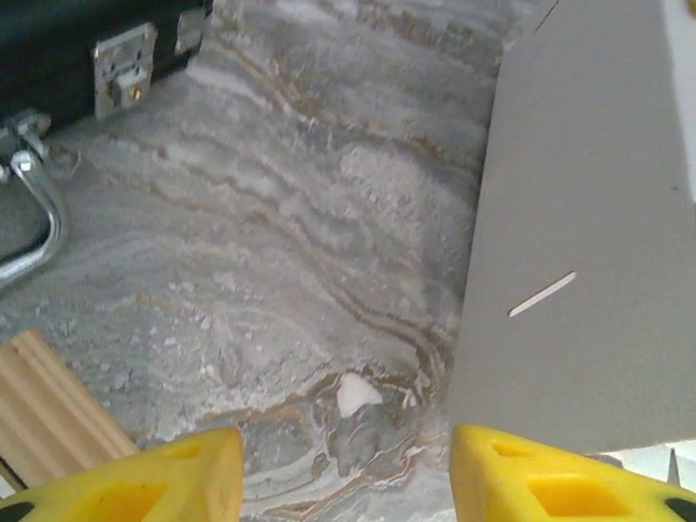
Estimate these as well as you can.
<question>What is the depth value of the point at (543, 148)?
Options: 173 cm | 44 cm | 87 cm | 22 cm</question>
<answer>22 cm</answer>
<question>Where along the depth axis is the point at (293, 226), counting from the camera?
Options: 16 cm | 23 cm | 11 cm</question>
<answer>23 cm</answer>
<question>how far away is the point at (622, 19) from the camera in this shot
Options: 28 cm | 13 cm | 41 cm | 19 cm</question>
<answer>19 cm</answer>
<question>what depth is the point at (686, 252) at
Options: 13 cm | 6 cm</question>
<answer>13 cm</answer>
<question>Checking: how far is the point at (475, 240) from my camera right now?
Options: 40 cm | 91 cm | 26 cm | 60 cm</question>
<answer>26 cm</answer>
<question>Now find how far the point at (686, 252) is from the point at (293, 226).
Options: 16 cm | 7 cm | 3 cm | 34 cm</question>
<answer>16 cm</answer>
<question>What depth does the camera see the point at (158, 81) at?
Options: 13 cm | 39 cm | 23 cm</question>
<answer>23 cm</answer>
